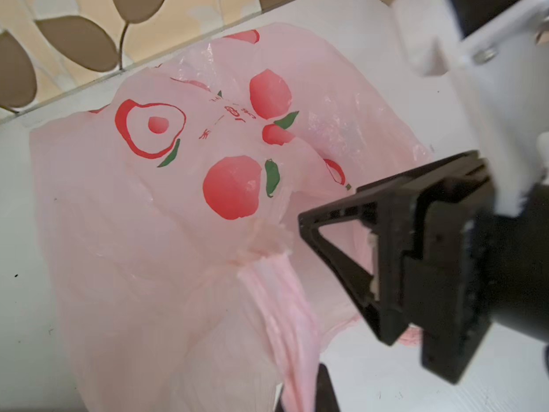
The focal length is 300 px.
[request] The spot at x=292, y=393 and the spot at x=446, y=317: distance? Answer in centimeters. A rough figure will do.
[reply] 6
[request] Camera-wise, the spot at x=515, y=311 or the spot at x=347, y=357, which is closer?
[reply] spot at x=515, y=311
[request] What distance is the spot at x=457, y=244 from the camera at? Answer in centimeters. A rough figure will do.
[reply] 8
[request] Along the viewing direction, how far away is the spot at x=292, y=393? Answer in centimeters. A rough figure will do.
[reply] 8
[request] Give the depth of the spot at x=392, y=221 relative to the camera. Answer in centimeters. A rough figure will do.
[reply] 10
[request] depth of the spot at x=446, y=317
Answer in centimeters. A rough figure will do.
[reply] 9
